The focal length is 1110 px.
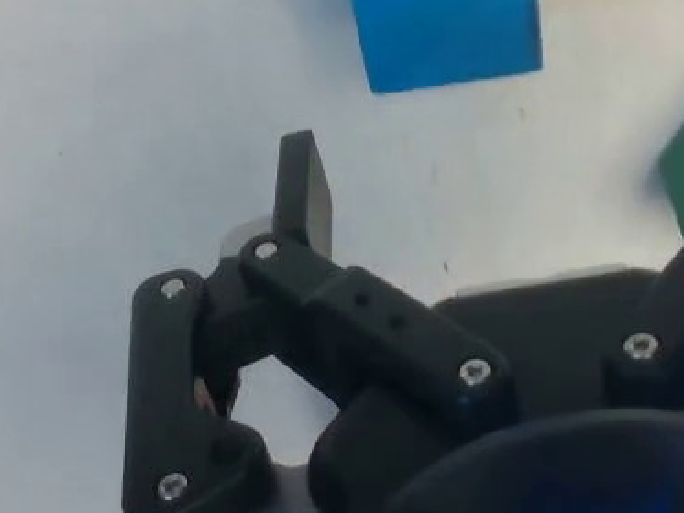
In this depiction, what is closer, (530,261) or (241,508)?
(241,508)

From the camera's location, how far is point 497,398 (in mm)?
134

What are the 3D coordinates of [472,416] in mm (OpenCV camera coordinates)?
(16, 19, 134)

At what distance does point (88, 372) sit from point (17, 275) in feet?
0.180

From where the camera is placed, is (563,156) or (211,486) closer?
(211,486)

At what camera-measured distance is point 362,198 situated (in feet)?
1.306

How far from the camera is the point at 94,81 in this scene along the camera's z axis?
373mm

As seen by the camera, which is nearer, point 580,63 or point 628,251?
point 580,63

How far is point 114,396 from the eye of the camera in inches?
18.37

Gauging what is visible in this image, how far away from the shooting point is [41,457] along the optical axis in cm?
49.1

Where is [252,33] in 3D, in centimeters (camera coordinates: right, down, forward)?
(-2.9, -7.1, 35.9)

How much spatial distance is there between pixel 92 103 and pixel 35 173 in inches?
1.48

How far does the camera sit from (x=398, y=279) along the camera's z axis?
421 millimetres

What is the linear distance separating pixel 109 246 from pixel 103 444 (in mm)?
111

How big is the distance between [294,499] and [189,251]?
0.273 metres

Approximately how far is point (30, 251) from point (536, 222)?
18.8cm

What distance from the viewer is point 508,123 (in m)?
0.377

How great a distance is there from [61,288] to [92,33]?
0.112 meters

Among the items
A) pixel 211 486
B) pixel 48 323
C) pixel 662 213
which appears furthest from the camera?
pixel 48 323

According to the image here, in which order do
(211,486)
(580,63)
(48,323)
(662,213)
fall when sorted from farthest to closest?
1. (48,323)
2. (662,213)
3. (580,63)
4. (211,486)

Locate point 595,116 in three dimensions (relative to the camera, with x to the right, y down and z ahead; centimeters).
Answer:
(8.5, -4.7, 37.4)

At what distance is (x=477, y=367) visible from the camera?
0.451ft

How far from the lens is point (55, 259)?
42.1cm
